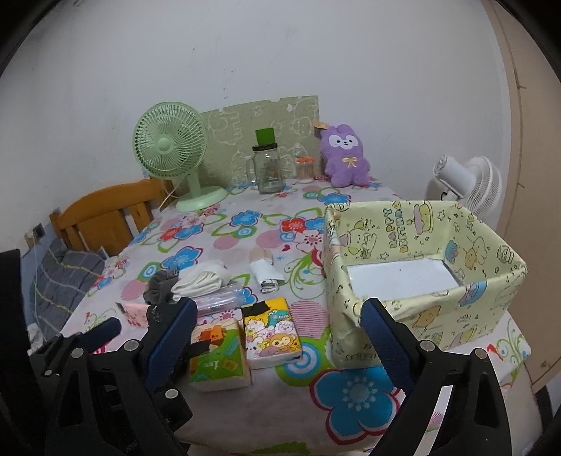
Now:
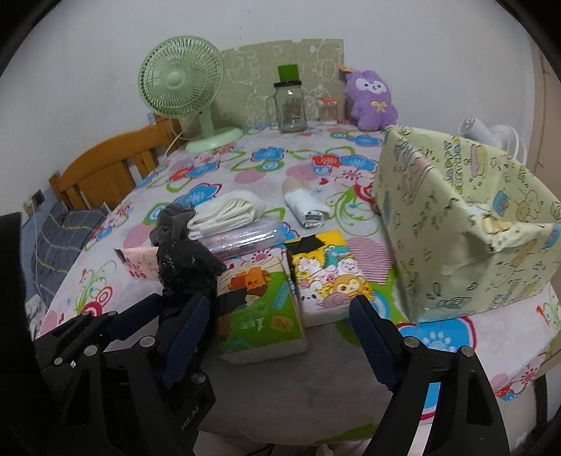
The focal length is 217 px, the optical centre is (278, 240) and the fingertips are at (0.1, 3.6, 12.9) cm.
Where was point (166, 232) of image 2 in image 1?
[155, 294]
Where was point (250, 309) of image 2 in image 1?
[211, 354]
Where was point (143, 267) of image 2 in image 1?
[138, 318]
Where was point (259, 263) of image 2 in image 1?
[221, 322]
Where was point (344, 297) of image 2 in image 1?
[276, 350]
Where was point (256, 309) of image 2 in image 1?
[215, 354]
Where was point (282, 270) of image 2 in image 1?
[236, 328]
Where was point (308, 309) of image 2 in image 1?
[249, 357]
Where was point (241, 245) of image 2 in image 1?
[211, 307]
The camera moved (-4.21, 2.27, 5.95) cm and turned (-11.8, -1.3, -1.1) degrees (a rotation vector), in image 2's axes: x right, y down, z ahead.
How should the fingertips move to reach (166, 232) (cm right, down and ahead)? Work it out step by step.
Match in image 1: (155, 294)
Lens distortion: too large to triangulate
Depth ≈ 18.1 cm
Right of the camera ≈ -10.4 cm
Down from the camera ≈ -0.8 cm
From the fingertips = (right, down, depth) − fingertips = (-10.4, -0.8, 18.1) − (0.1, 3.6, 12.9) = (-10.5, -4.4, 5.2) cm
If I closed now, would that point be between the fingertips? no
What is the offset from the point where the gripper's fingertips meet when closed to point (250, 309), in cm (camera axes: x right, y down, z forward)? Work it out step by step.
Match in image 1: (211, 354)
Lens distortion: too large to triangulate
Depth ≈ 13.6 cm
Right of the camera ≈ -1.9 cm
Down from the camera ≈ 4.5 cm
From the fingertips = (right, down, depth) − fingertips = (-1.9, 4.5, 13.6) − (0.1, 3.6, 12.9) = (-2.0, 0.9, 0.7) cm
If I closed now, would that point be between the fingertips? maybe
